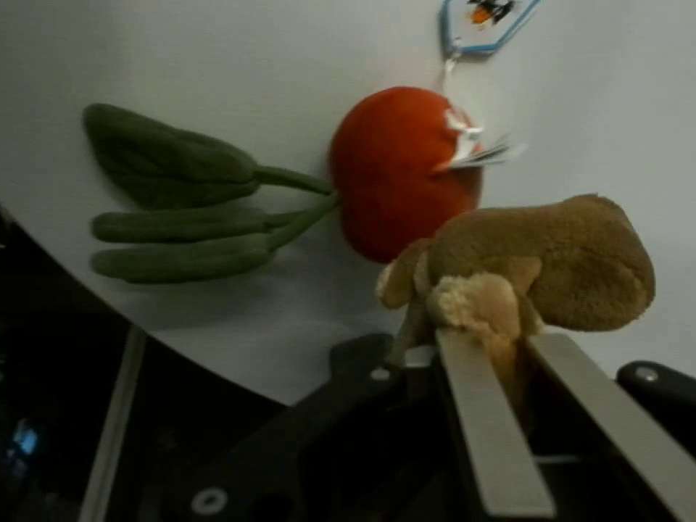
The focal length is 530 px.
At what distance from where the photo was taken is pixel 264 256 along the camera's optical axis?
252mm

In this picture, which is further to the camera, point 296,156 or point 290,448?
point 296,156

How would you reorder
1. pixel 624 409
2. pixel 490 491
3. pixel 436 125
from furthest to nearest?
pixel 436 125 → pixel 624 409 → pixel 490 491

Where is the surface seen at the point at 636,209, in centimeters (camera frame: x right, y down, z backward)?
(17.7, -3.2, -31.5)

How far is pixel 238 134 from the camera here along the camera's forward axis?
276 mm

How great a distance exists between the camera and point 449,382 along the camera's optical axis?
0.353 ft

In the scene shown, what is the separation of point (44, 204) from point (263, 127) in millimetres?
137

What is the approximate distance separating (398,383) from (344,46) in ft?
0.58

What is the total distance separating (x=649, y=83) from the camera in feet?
0.83

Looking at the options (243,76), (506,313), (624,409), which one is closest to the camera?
(624,409)

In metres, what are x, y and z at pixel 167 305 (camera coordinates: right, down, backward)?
(-0.126, 0.031, -0.380)

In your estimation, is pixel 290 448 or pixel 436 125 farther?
pixel 436 125

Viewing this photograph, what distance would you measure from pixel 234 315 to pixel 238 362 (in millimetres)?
60

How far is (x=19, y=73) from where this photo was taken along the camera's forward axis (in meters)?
0.25

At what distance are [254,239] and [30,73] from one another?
0.12 meters

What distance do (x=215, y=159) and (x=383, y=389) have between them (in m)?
0.17

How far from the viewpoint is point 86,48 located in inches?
9.51

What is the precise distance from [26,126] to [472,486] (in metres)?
0.28

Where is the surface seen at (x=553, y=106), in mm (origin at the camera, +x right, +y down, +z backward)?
(104, -78, -263)

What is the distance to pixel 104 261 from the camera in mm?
256

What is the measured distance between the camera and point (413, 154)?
0.22m

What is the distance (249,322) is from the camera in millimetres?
396

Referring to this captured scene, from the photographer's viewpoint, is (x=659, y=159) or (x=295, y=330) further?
(x=295, y=330)
